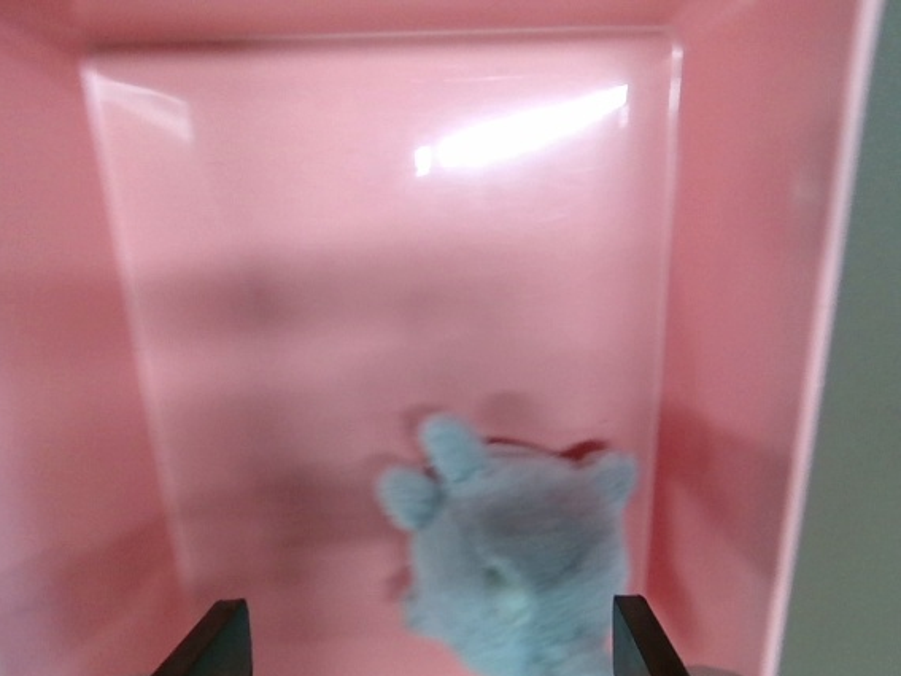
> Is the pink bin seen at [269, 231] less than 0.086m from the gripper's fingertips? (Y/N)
N.
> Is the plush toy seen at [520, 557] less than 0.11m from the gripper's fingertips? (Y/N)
Y.
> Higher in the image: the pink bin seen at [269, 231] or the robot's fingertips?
The pink bin seen at [269, 231].
